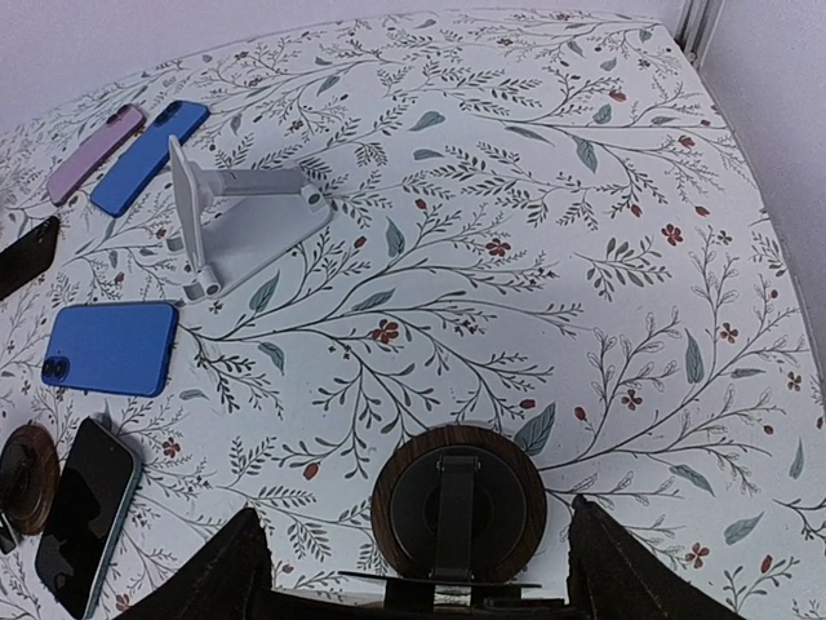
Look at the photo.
For the fingers to point right at the phone stand at 282,209, the wrist-cam view says move up.
The phone stand at 282,209 lies ahead of the gripper tips, along the gripper axis, by 249 mm.
The forward offset of the black phone at 101,470 from the gripper's fingertips along the gripper's axis is 105 mm.
